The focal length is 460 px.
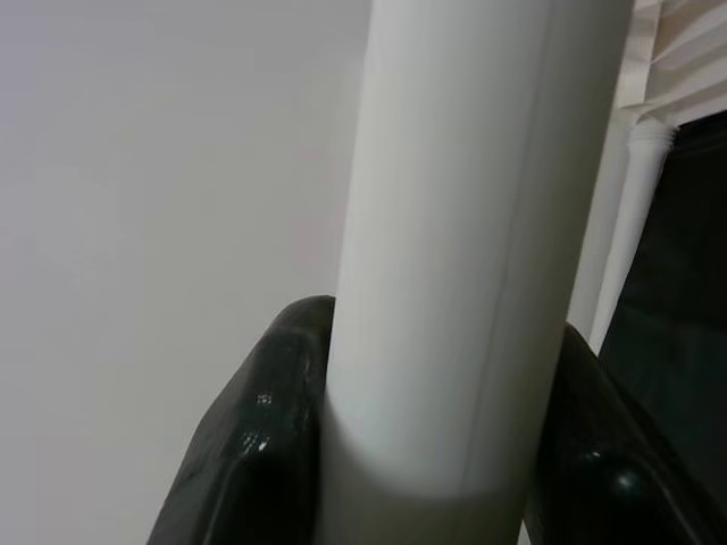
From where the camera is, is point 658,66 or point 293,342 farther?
point 658,66

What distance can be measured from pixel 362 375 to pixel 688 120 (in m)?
0.63

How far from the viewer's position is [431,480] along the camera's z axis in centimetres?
5.9

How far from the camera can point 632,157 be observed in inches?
21.78

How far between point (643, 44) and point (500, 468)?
607mm

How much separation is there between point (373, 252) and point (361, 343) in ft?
0.04

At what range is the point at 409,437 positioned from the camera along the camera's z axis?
0.06 metres

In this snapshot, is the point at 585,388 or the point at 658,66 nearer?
the point at 585,388

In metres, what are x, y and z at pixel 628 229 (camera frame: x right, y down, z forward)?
(0.325, -0.053, 0.572)

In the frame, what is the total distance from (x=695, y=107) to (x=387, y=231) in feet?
2.08

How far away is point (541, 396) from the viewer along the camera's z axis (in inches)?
2.47

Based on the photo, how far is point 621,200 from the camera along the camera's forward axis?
1.863ft

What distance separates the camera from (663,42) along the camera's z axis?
1.683 ft

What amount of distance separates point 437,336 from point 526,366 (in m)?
0.01

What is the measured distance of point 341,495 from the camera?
2.47 inches

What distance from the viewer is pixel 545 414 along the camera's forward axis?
2.56 inches

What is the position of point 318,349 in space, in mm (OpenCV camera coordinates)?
(-8, 12, 69)

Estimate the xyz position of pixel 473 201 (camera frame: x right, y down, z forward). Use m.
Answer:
(0.013, -0.009, 0.057)

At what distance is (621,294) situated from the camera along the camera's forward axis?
1.956 ft

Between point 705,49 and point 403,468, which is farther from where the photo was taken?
point 705,49

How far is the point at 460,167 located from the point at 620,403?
0.129 feet
